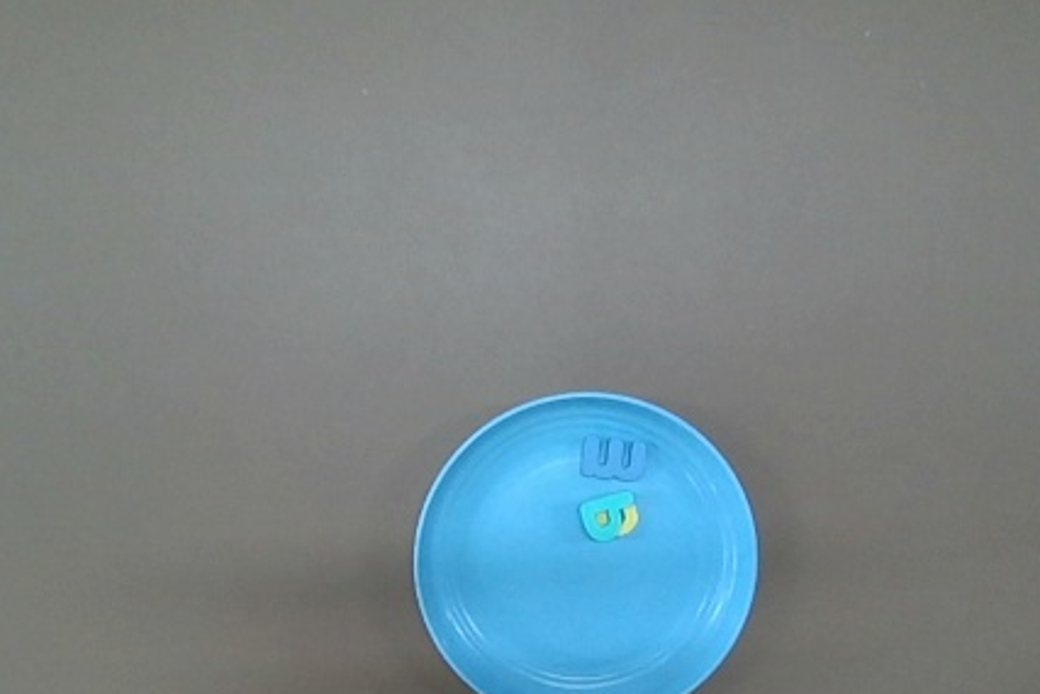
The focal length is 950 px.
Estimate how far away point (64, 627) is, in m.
0.574
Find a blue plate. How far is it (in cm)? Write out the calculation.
Position in the image: (585, 536)
Edge pixels: (465, 679), (705, 440)
Size in pixels = √((705 − 465)² + (679 − 440)²) = 339 px
Physical size ≈ 19.6 cm
Distance = focal length × physical size / size in pixels = 950 × 19.6 / 339 = 54.9 cm
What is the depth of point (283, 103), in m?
0.534
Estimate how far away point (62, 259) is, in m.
0.545
